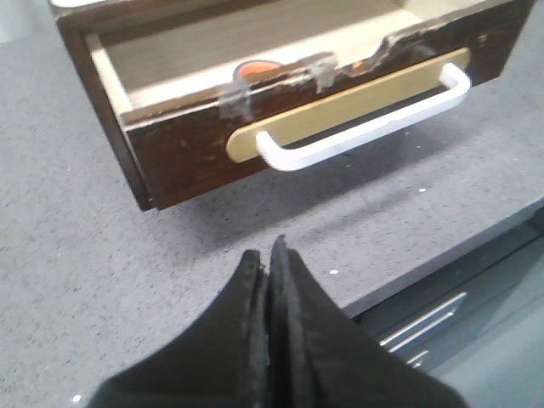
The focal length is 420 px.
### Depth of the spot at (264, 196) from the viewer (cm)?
Roughly 43.3 centimetres.

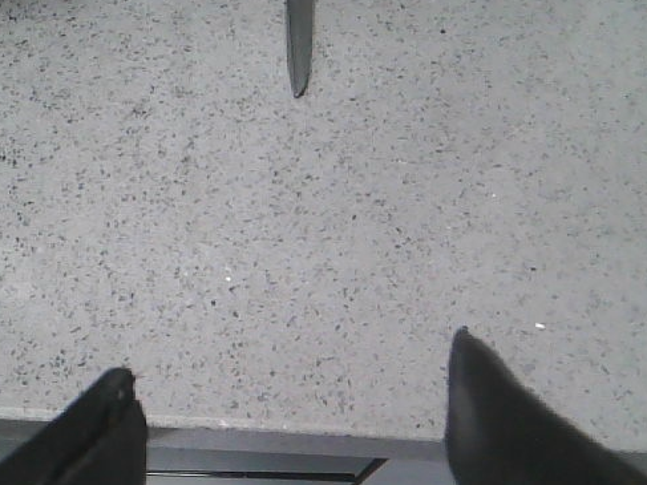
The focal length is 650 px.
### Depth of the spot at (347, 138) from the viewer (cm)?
Roughly 31.1 centimetres.

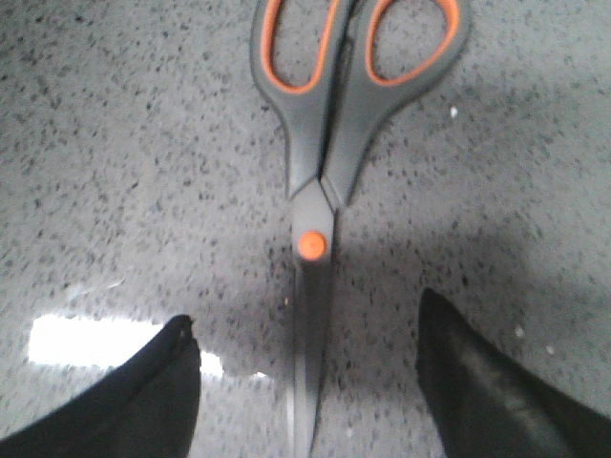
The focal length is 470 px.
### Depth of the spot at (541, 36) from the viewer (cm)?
Roughly 18.1 centimetres.

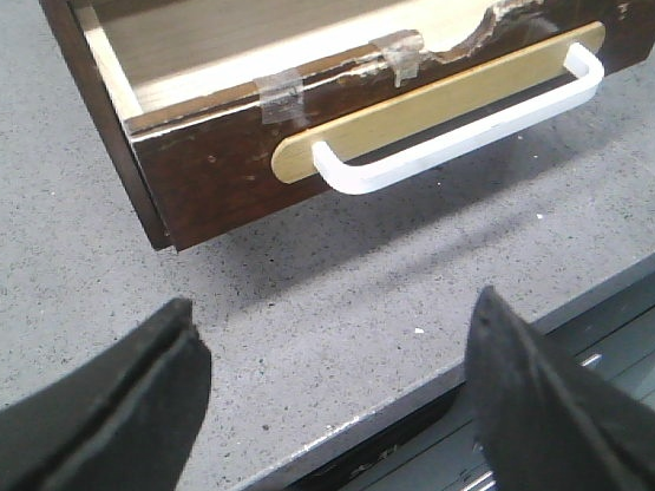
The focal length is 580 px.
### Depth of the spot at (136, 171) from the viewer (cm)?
Roughly 37.1 centimetres.

